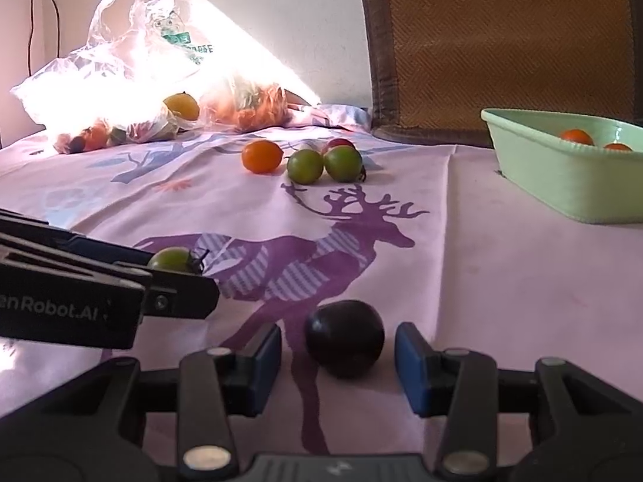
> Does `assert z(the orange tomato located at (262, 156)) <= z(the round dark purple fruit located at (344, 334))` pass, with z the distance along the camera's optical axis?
no
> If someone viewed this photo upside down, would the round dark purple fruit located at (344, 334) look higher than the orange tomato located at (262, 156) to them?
yes
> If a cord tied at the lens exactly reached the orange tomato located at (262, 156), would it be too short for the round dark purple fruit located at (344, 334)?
no
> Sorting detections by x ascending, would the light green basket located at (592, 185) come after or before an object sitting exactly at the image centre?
after
